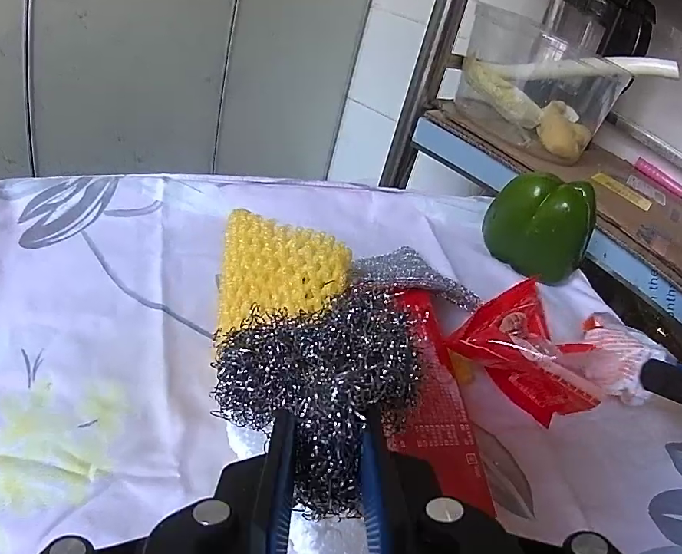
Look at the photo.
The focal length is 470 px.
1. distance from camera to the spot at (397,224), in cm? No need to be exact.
37
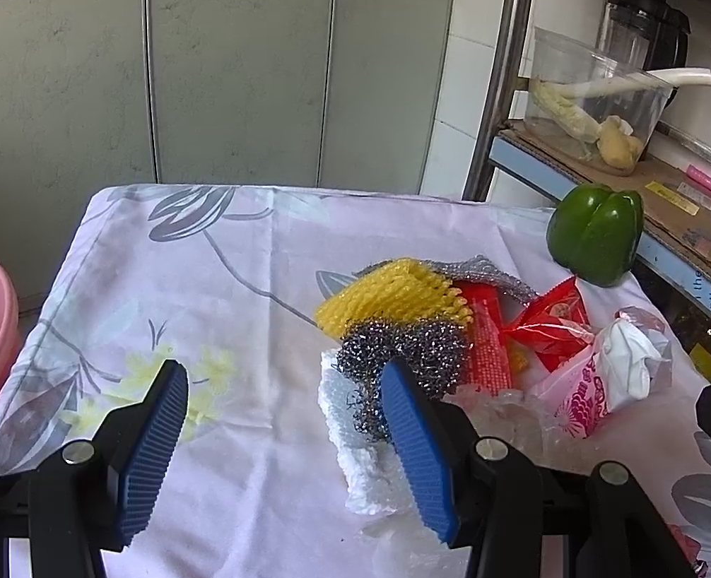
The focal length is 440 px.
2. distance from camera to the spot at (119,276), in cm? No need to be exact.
28
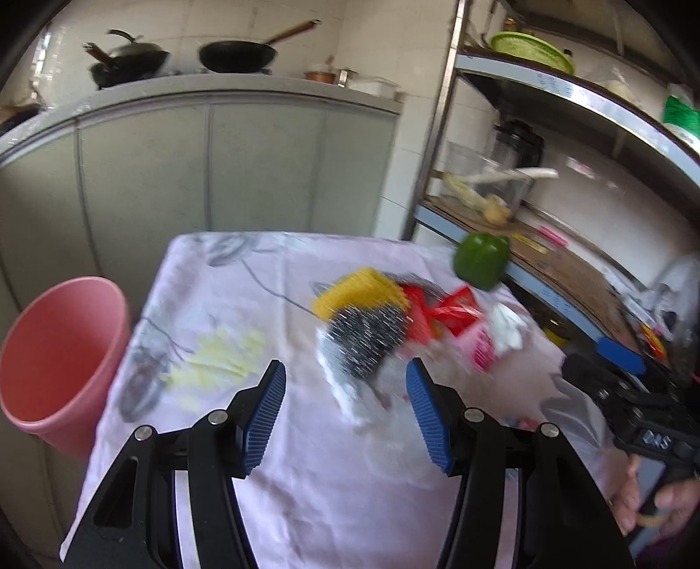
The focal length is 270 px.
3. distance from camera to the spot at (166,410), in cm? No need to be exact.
16
